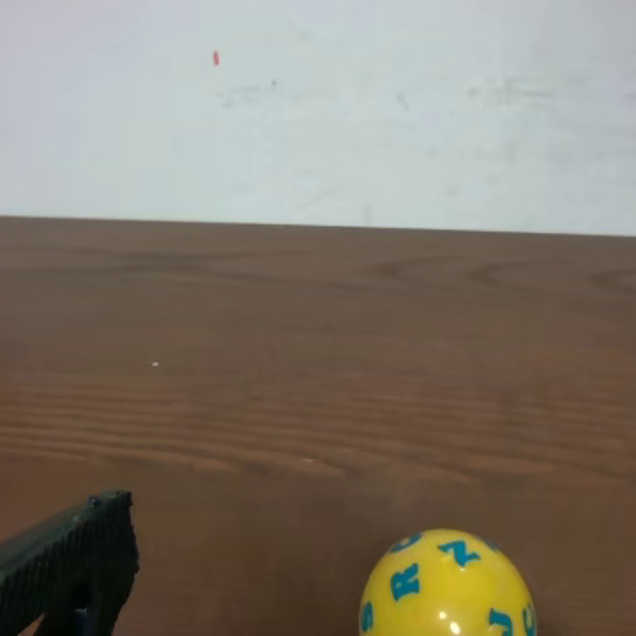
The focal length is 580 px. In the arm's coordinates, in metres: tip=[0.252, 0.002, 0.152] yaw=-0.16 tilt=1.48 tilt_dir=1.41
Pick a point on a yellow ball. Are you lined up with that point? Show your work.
Yellow ball: pixel (446, 589)
Spot straight below the gripper: below the image
Offset right in the image: about 0.019 m
Offset up in the image: about 0.058 m
Image right, in the arm's axes = (cos(yaw), sin(yaw)) = (cos(-0.16), sin(-0.16)) = (0.987, -0.159)
Image up, in the arm's axes = (-sin(yaw), cos(yaw)) = (0.159, 0.987)
Move = offset right * image right + offset up * image up = 0.019 * (0.987, -0.159) + 0.058 * (0.159, 0.987) = (0.028, 0.054) m
New position = tip + move = (0.252, 0.002) + (0.028, 0.054) = (0.280, 0.056) m
Length of the move = sqrt(0.028^2 + 0.054^2) = 0.061 m
Lined up (within 0.02 m)? 0.061 >= 0.02, so no
